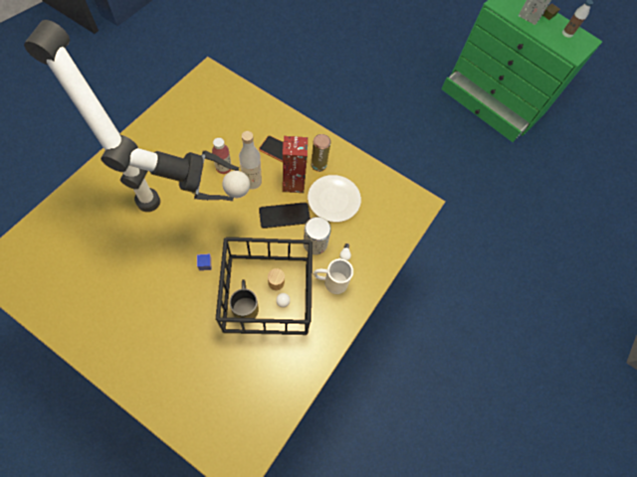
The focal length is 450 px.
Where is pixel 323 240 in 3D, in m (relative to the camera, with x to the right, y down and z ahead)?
(0.015, 0.007, 1.250)

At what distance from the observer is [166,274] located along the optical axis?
1276 mm

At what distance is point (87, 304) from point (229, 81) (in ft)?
2.849

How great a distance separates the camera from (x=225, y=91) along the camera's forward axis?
1.560m

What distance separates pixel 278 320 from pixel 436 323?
1.242 metres

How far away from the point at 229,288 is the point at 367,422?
3.426 ft

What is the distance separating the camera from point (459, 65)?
262.5 cm

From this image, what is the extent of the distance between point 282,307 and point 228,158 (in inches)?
19.00

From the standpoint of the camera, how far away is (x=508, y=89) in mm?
2504

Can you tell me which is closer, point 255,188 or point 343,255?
point 343,255

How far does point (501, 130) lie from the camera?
2.614m

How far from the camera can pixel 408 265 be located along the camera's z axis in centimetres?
225.3

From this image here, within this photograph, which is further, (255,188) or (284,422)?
(255,188)

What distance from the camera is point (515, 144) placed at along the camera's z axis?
2.618 meters

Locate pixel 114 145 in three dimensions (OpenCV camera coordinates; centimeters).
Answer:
(-40.8, -18.6, 90.5)

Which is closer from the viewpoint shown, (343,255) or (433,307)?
(343,255)

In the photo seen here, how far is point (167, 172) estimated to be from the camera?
0.976 m
